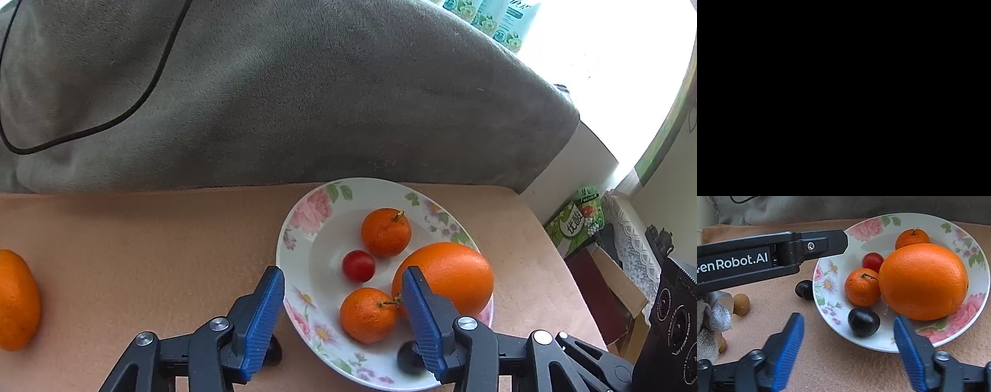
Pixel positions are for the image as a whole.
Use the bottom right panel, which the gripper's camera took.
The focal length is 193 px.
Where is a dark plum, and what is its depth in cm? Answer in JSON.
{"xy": [863, 322], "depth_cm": 14.1}
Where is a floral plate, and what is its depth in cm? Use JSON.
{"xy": [979, 271], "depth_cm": 15.2}
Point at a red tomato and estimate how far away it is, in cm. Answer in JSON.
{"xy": [872, 260], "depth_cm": 20.2}
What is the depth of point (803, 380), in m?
0.151
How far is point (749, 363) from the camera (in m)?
0.067
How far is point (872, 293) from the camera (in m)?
0.172
